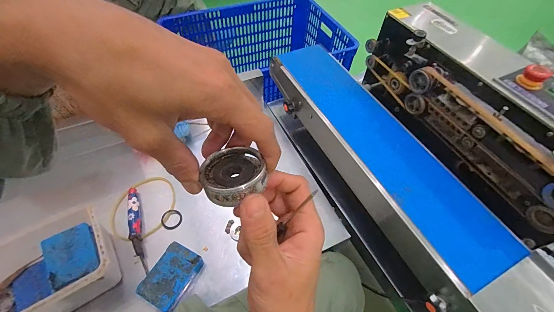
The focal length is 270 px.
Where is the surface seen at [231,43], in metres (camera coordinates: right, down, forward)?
(-0.190, -0.473, 1.112)

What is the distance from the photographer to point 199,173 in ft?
0.63

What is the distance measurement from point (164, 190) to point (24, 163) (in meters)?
0.53

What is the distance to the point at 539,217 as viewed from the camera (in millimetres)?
440

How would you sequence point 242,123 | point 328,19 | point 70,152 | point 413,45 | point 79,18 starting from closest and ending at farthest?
1. point 79,18
2. point 242,123
3. point 413,45
4. point 70,152
5. point 328,19

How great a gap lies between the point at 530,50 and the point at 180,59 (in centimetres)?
71.0

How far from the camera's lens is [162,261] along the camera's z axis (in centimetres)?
50.4

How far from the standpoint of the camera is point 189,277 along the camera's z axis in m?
0.49

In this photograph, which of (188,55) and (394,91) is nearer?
(188,55)

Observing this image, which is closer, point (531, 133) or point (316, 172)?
point (531, 133)

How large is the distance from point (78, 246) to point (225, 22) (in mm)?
909

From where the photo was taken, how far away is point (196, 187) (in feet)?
0.64

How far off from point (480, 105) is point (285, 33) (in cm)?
88.0

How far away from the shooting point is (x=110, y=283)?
491 mm

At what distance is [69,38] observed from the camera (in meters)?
0.12

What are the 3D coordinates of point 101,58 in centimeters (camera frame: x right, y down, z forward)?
(-8.4, -4.7, 12.7)

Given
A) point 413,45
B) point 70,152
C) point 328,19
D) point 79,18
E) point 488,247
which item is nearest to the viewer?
point 79,18

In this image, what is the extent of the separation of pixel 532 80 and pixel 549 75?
21 mm

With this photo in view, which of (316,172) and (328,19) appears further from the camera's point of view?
(328,19)

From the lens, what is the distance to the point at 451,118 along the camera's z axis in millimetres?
520

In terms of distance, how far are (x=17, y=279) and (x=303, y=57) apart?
0.74 meters

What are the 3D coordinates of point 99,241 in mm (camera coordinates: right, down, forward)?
(-300, 144, 448)

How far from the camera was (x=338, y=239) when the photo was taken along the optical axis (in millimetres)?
562
